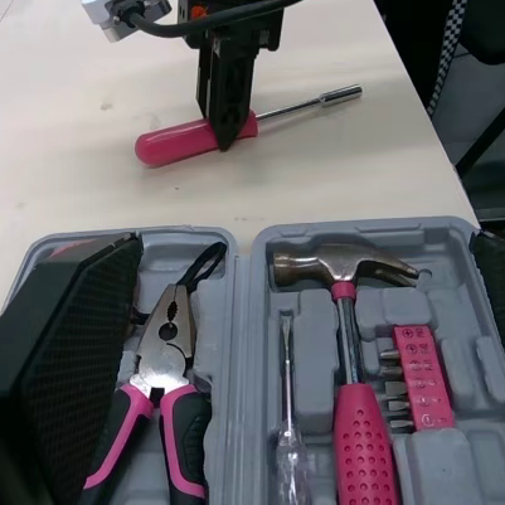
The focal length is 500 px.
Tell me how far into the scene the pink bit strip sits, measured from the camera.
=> About 211 mm.
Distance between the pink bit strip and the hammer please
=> About 58 mm.
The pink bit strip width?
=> About 17 mm.
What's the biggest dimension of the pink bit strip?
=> About 44 mm.
